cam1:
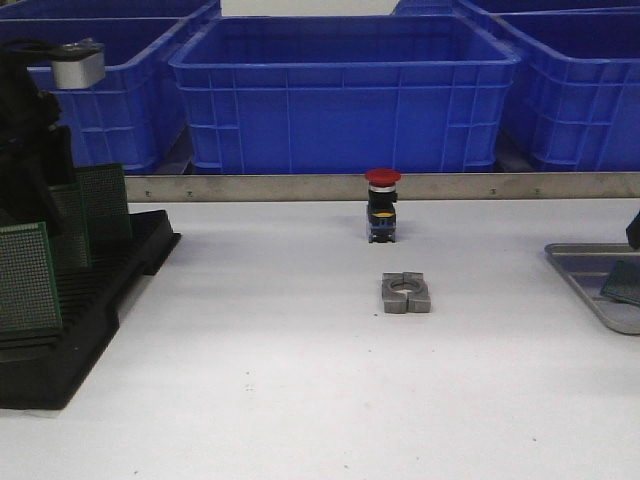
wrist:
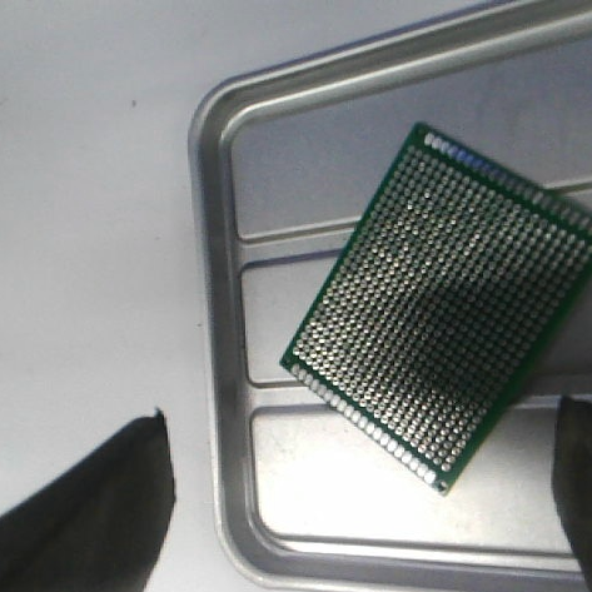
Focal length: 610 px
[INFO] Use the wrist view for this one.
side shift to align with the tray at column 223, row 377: Left by 4 cm.
